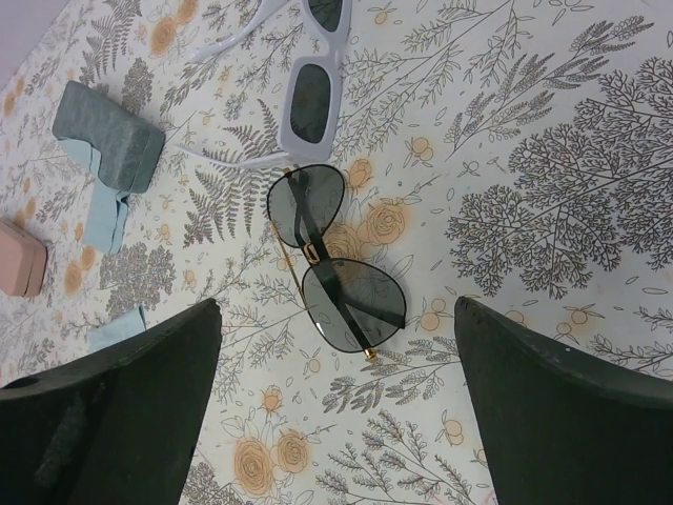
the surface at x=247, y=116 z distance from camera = 338 millimeters.
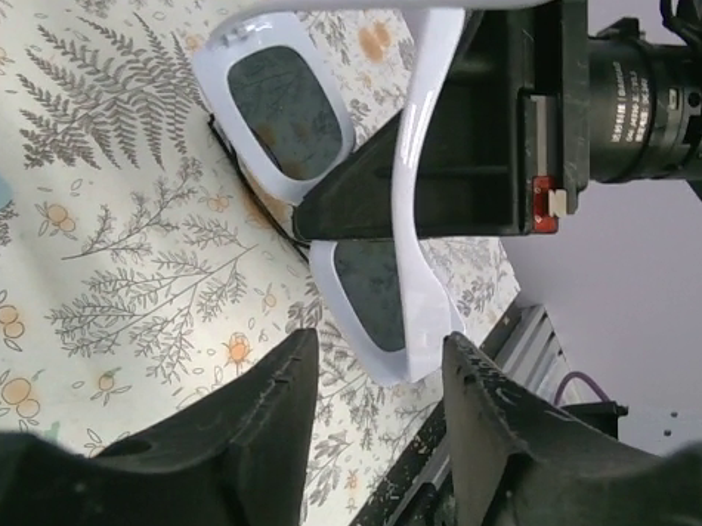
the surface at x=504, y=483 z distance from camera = 69 millimeters.
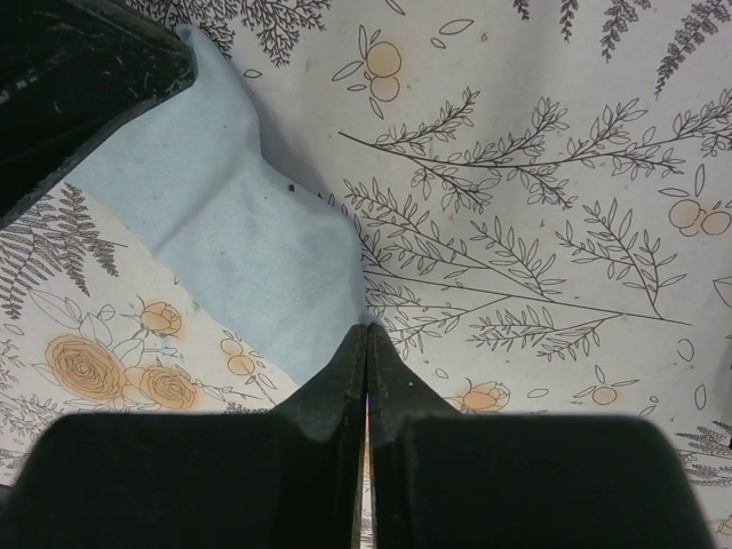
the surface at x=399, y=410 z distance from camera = 79 millimeters.
